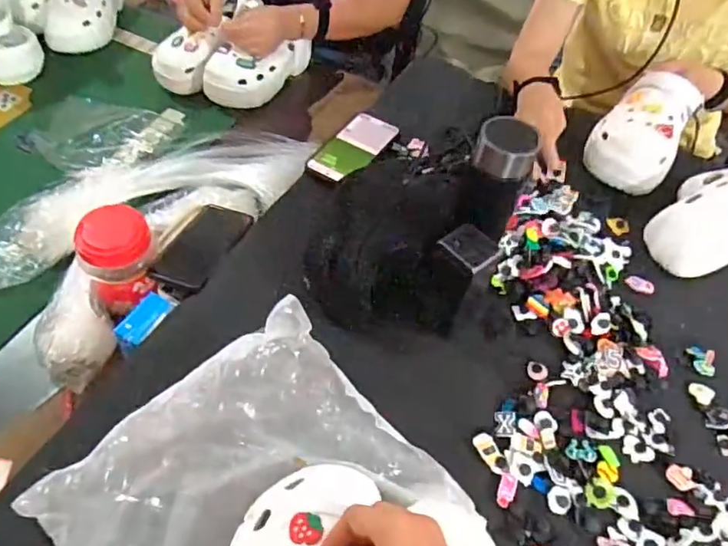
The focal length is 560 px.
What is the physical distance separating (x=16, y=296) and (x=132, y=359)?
253 millimetres

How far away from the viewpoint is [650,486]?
570 millimetres

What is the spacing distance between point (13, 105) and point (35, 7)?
22.5 cm

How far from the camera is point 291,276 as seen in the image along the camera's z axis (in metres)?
0.66

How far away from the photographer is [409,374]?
0.61m

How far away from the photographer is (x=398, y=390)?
1.958 feet

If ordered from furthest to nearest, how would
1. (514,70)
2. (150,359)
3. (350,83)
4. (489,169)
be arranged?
(350,83) → (514,70) → (150,359) → (489,169)

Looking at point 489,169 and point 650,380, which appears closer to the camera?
point 489,169

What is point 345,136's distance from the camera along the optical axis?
83.3cm

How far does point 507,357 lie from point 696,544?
23.7cm

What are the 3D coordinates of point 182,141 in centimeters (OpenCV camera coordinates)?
(-31.3, -22.7, 94.6)

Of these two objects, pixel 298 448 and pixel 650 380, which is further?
pixel 650 380

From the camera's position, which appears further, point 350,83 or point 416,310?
point 350,83

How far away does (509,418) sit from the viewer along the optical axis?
0.59 metres

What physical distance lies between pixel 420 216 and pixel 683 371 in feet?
1.12

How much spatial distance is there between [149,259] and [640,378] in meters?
0.59

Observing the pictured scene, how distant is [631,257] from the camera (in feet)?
2.47

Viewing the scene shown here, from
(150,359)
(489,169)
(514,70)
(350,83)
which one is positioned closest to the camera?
(489,169)

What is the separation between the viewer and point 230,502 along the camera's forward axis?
49.3 centimetres

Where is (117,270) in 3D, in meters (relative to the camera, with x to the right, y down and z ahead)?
(-0.307, -0.004, 0.680)

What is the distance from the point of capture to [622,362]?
0.64m

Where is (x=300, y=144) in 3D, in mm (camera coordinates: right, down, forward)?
(-111, -222, 961)

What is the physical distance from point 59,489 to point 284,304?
26.1 cm
